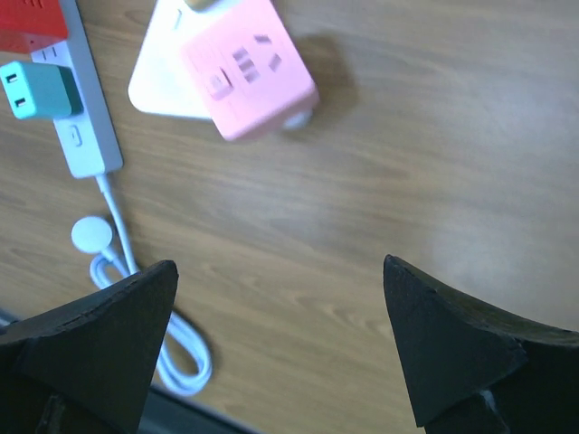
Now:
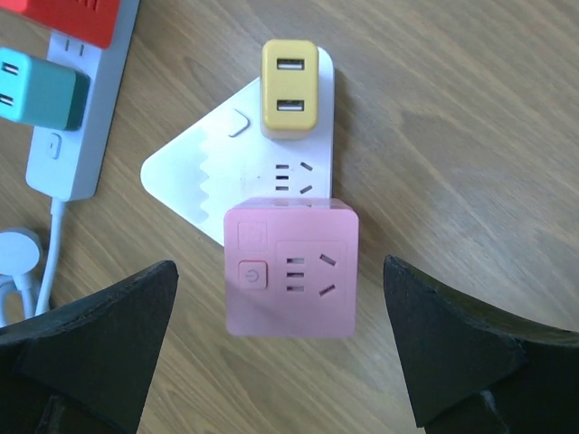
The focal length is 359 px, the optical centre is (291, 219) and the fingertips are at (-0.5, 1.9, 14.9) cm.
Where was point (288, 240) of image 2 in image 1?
[226, 40]
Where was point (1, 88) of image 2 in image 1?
[13, 96]
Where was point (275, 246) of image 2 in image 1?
[220, 51]
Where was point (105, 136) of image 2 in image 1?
[106, 112]
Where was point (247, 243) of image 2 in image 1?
[201, 62]
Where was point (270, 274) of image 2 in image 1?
[229, 75]
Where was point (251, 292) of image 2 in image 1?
[223, 97]
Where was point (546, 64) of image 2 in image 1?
out of view
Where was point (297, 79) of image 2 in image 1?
out of view
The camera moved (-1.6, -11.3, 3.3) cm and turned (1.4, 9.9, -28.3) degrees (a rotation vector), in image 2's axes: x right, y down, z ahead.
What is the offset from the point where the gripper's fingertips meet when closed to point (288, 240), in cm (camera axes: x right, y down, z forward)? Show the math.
Same point in image 1: (226, 40)
Lens distortion: small
With the camera's turn undone = (226, 40) rotated by (-1.4, -9.9, 28.3) degrees = (257, 22)
Shift in y = 22 − 240 = -218 px
Pixels from centre = 22 − 219 = -197 px
Depth = (focal length × move down − pixels from centre × move ahead) / shift = (359 × (-11.3) − (-197) × 3.3) / (-218) = (-4056.7 − (-650.1)) / (-218) = -3406.6 / (-218) = 15.6 cm
Right of the camera = (x − centre x) × depth / focal length = (288 − 291) × 15.6 / 359 = -0.1 cm
Down from the camera = (y − centre y) × depth / focal length = (240 − 219) × 15.6 / 359 = 0.9 cm
Offset = (right, down, depth) − fingertips = (-0.1, 0.9, 15.6) − (-0.5, 1.9, 14.9) = (0.4, -1.0, 0.7) cm
Would closing now pinch that exact spot? maybe
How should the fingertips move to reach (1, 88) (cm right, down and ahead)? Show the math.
Same point in image 1: (13, 96)
Lens distortion: small
With the camera's turn undone = (13, 96) rotated by (-1.4, -9.9, 28.3) degrees = (15, -60)
Shift in y = -60 − 88 = -148 px
Pixels from centre = -60 − 219 = -279 px
Depth = (focal length × move down − pixels from centre × move ahead) / shift = (359 × (-11.3) − (-279) × 3.3) / (-148) = (-4056.7 − (-920.7)) / (-148) = -3136 / (-148) = 21.2 cm
Right of the camera ≈ -17.4 cm
Down from the camera ≈ -7.9 cm
Offset = (right, down, depth) − fingertips = (-17.4, -7.9, 21.2) − (-0.5, 1.9, 14.9) = (-16.9, -9.8, 6.3) cm
Would closing now pinch that exact spot? no
